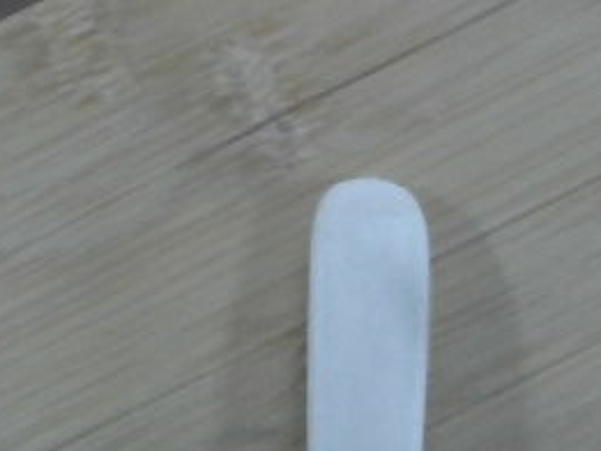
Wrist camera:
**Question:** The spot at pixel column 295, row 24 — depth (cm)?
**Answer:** 16.7

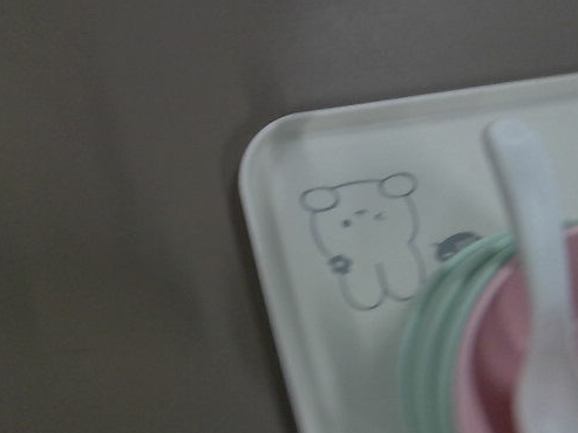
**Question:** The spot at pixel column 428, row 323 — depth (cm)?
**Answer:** 22.8

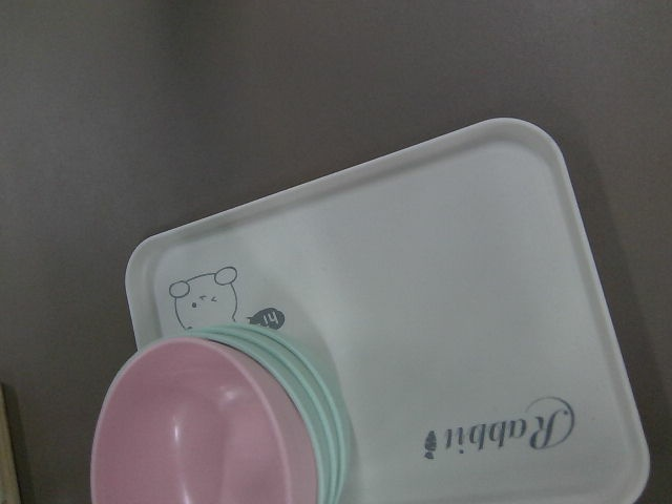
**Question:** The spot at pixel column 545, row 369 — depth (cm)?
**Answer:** 27.2

